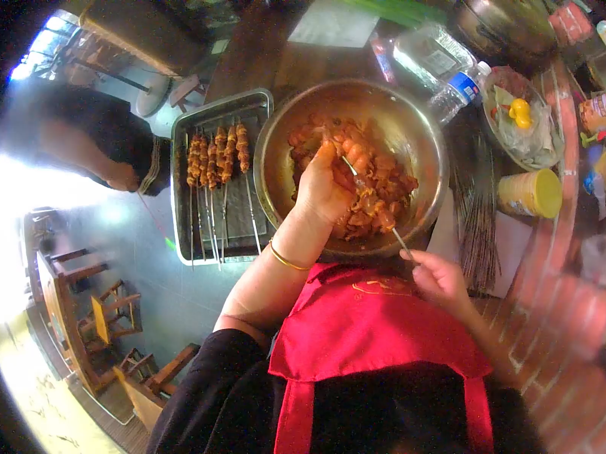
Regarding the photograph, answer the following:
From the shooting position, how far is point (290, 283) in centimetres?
30.8

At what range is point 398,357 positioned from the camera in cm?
15.6

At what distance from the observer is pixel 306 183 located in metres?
0.317

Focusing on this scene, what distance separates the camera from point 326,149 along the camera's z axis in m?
0.320

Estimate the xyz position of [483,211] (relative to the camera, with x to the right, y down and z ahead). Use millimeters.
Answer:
(420, -43, 425)

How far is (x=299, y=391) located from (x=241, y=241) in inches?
17.42

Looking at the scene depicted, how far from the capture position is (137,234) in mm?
1499

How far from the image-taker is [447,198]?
441 millimetres

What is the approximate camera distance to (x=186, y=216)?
1.769 feet

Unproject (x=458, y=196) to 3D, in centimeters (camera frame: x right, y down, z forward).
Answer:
(34.8, -7.4, 43.7)

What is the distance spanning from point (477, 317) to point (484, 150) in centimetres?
40.4

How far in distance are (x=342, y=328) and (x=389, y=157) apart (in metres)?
0.384

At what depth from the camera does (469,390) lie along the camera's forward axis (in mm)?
134

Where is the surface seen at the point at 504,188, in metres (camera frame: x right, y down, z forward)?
(0.446, -0.095, 0.370)

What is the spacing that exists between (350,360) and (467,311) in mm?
206

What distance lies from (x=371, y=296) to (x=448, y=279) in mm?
117

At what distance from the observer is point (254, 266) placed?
32.5 centimetres
